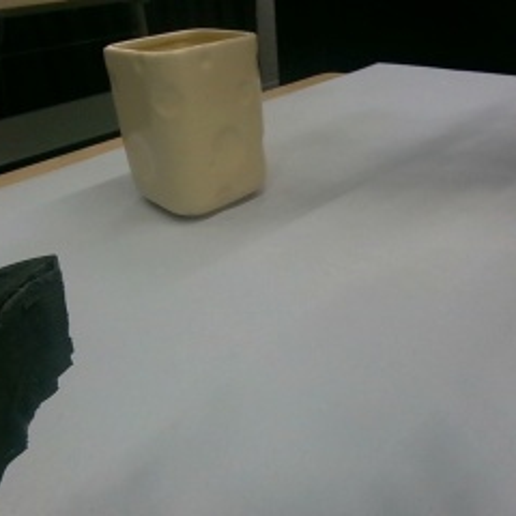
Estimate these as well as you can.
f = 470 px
Q: What's the span of the cream square cup along its longest direction? Report lengths in inches.
A: 5.4 inches.
Q: Measure the width of the cream square cup from the image. Report lengths in inches.
A: 3.9 inches.
Q: What distance separates the cream square cup from the camera? Report lengths in inches.
A: 11.4 inches.
